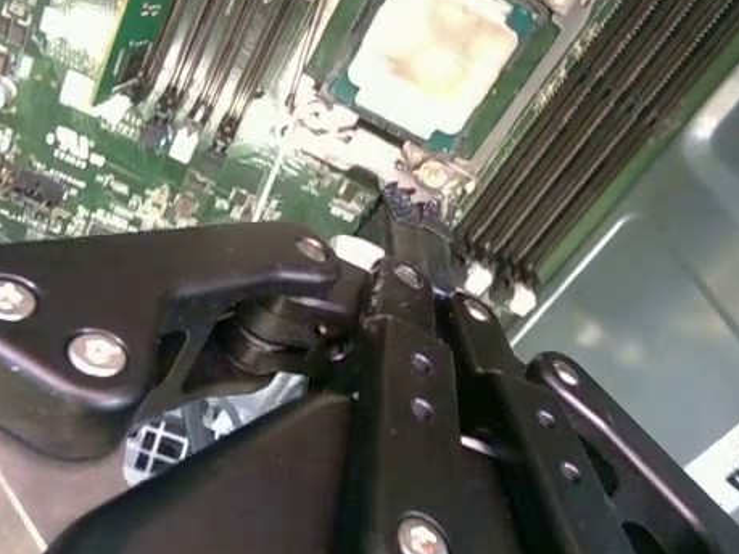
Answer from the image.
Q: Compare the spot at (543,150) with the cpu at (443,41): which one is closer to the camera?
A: cpu at (443,41)
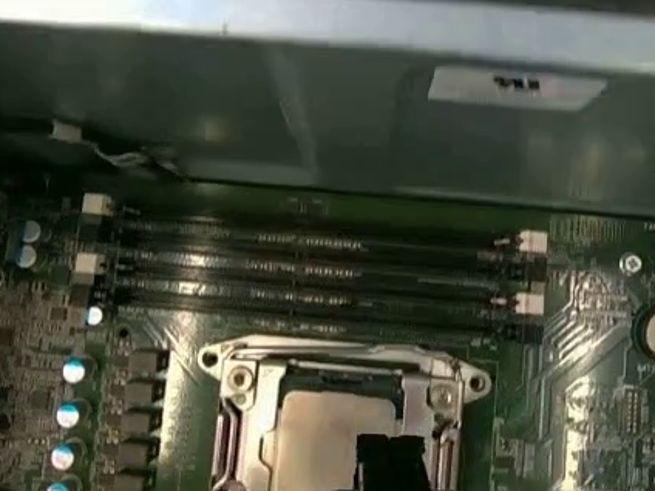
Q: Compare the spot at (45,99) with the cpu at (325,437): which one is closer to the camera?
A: spot at (45,99)
